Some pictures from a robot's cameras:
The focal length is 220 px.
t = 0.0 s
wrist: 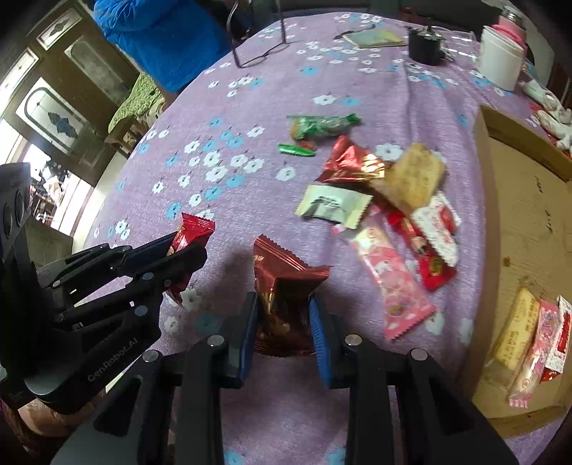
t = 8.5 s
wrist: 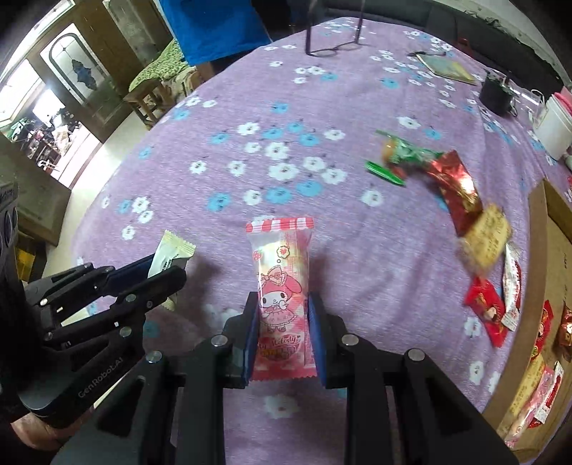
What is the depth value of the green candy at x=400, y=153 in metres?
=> 0.162 meters
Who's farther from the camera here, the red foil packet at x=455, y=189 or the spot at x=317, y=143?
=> The spot at x=317, y=143
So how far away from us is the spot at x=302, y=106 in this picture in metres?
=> 0.231 meters
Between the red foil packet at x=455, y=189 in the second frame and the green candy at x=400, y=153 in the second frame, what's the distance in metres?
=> 0.059 meters
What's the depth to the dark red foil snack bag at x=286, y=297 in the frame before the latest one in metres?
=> 0.114 meters
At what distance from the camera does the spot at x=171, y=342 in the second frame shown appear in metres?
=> 0.159 meters
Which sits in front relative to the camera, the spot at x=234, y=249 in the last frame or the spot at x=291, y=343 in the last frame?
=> The spot at x=291, y=343 in the last frame
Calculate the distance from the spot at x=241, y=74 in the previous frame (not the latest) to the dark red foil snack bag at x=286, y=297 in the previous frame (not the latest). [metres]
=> 0.391 meters
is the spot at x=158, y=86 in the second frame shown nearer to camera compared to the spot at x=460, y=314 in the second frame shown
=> No
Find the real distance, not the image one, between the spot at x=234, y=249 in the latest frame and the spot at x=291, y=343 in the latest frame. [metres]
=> 0.098 meters
